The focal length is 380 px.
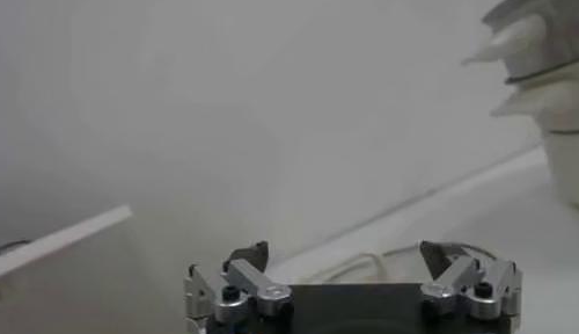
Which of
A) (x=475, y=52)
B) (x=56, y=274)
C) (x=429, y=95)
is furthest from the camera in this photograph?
(x=56, y=274)

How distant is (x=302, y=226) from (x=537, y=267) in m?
0.454

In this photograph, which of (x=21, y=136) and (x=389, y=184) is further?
(x=21, y=136)

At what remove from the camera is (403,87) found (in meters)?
0.663

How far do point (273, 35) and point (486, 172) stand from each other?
44.3 cm

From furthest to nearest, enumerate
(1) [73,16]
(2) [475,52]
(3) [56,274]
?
(3) [56,274]
(1) [73,16]
(2) [475,52]

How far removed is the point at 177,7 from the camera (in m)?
0.701

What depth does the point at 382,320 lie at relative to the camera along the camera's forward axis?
146 mm

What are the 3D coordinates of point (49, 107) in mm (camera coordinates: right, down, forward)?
(-455, -114, 763)

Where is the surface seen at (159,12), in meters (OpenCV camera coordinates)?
(-0.234, -0.280, 0.707)

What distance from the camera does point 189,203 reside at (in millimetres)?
749

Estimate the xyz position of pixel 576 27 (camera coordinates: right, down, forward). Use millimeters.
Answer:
(211, -103, 261)

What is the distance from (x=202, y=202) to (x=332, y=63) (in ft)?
1.170

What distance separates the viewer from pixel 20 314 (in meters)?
0.826

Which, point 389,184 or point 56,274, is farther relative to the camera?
point 56,274

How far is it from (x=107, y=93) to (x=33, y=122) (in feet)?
0.532

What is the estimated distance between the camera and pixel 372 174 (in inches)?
27.28

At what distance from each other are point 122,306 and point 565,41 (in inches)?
33.23

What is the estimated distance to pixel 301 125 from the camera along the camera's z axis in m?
0.699

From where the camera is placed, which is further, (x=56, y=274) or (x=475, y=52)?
(x=56, y=274)

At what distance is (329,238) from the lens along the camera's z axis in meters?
0.720

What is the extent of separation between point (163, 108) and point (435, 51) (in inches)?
19.87

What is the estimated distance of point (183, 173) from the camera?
743mm
